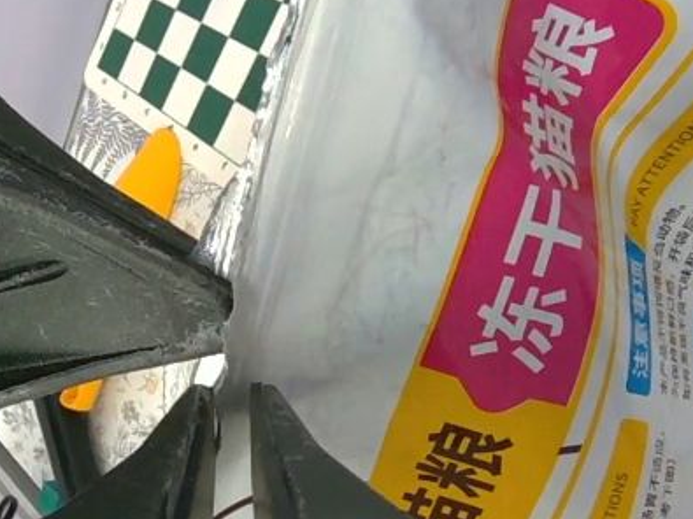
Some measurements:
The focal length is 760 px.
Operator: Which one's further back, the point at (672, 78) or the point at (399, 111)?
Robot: point at (672, 78)
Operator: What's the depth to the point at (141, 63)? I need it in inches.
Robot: 24.6
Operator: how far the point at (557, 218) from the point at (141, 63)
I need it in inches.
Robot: 21.4
